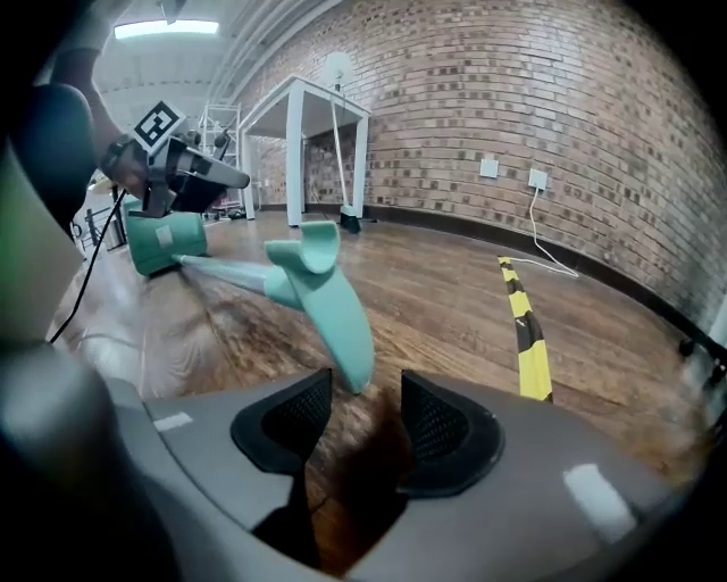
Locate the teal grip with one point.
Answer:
[335,301]

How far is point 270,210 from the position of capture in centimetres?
191.9

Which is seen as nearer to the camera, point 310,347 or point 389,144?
point 310,347

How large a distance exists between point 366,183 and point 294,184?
57.4 cm

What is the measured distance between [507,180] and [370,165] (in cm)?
83.9

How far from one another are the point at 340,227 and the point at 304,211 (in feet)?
3.387

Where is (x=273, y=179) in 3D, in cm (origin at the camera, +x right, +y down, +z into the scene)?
(-112.7, -131.1, 173.0)

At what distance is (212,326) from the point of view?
0.166 m

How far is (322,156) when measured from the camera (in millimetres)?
1221

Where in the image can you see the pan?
[165,241]

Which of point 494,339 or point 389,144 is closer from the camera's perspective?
point 494,339

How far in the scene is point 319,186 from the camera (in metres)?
1.359

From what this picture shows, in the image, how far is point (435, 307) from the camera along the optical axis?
236 millimetres

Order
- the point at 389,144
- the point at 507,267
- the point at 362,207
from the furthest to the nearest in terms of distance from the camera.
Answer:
the point at 362,207 → the point at 389,144 → the point at 507,267

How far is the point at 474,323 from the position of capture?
8.01 inches

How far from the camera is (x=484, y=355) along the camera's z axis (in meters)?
0.155

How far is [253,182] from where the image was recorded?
203.7cm

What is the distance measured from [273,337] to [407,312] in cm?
16.6

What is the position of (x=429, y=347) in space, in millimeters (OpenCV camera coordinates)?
(67, 64, 168)
